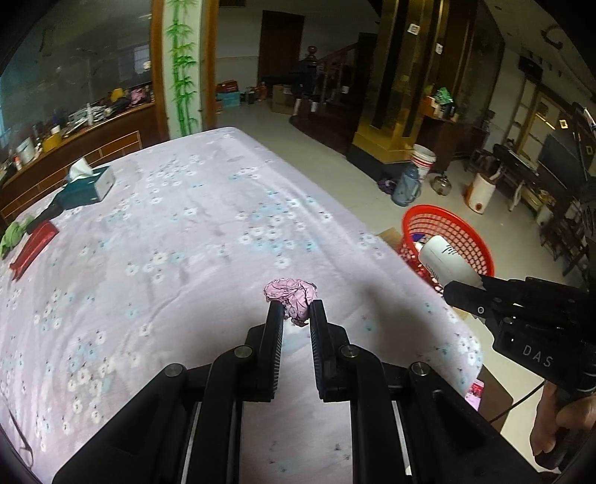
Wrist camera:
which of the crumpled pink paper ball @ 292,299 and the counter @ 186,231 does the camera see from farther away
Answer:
the counter
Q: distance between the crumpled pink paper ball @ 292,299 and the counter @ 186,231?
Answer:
28.0 cm
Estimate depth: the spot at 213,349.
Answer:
22.2 cm
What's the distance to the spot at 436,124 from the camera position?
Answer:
187.6 cm
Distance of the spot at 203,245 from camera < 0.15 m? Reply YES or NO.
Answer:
NO
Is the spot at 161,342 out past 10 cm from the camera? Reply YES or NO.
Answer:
YES
